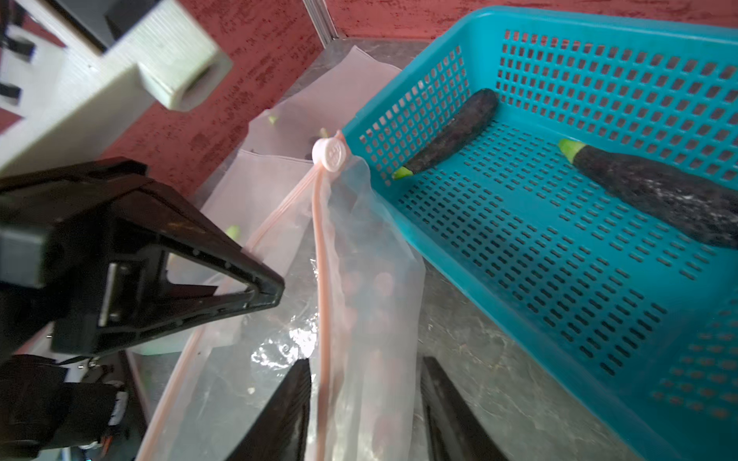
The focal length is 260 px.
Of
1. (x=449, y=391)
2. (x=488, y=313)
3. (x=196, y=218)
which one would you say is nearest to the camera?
(x=449, y=391)

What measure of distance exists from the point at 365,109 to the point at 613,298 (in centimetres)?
28.9

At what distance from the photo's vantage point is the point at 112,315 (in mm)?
109

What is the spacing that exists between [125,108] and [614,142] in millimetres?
393

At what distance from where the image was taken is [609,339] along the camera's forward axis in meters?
0.217

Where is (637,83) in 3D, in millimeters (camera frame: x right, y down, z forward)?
(241, -123, 236)

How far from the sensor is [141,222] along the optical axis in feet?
0.331

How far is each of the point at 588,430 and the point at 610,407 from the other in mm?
106

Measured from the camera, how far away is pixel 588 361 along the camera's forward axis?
21.5cm

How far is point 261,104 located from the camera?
2.119 feet

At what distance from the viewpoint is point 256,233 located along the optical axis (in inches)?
5.43

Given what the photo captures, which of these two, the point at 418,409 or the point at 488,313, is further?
the point at 418,409

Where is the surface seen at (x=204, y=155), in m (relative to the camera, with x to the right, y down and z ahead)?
(-0.381, -0.161, 0.598)

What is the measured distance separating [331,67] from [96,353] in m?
0.626

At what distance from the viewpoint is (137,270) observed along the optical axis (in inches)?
4.36

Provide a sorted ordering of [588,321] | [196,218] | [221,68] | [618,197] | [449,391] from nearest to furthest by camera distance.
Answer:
[449,391]
[221,68]
[196,218]
[588,321]
[618,197]

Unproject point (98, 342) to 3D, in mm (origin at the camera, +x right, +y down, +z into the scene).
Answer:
(-113, 44, 109)

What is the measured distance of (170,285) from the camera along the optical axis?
5.70 inches

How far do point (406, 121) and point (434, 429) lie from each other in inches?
12.06

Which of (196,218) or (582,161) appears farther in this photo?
(582,161)

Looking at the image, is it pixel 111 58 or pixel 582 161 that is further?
pixel 582 161

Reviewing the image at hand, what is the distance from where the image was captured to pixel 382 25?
0.584 meters

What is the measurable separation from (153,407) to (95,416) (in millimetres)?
57
